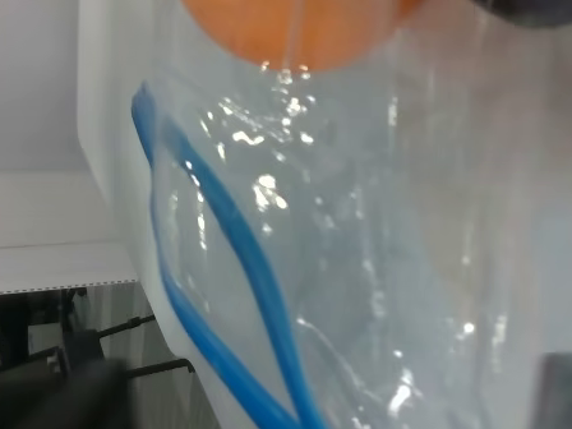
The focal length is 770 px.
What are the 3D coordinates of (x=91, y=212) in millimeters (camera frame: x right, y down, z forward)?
(-401, -4, 1603)

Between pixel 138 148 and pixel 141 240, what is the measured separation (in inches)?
2.89

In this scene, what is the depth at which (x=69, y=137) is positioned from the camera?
99.8cm

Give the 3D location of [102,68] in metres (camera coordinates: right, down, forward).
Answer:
(-0.174, -0.139, 0.738)

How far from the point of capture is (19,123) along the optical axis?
96.9 cm

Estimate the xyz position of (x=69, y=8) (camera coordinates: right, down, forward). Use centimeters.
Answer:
(-24.6, -23.4, 88.8)

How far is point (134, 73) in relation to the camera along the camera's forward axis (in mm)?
620

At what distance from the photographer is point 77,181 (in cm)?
155.3

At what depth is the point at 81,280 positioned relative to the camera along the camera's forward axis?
1683 mm

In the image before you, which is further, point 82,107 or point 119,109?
point 82,107

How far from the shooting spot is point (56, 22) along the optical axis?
895 millimetres

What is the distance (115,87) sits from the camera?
0.687 meters

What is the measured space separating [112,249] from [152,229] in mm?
1133

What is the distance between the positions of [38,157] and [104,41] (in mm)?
333

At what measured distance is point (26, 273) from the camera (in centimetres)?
163.7

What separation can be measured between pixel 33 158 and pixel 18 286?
71.3cm

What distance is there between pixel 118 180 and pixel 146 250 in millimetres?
112

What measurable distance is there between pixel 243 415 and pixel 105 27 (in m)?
0.432

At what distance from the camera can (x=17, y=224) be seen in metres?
1.571
